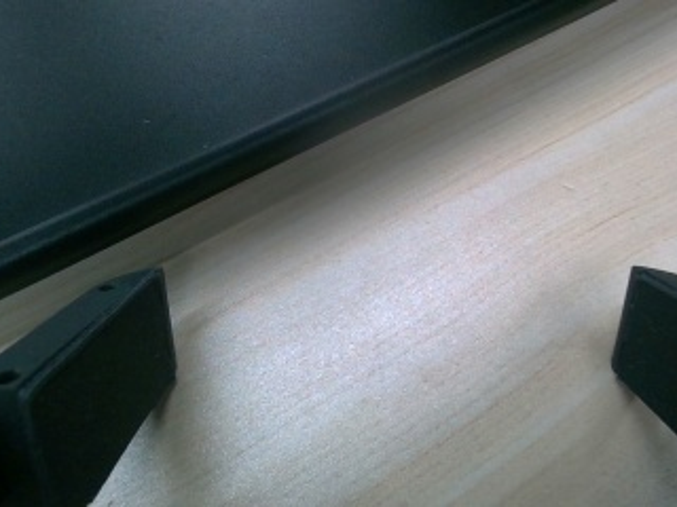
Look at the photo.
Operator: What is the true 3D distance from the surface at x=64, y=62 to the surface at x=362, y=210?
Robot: 11cm
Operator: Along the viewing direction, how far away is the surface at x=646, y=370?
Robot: 8cm
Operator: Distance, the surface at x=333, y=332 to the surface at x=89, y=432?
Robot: 6cm
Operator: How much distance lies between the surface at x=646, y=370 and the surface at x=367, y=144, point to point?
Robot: 10cm
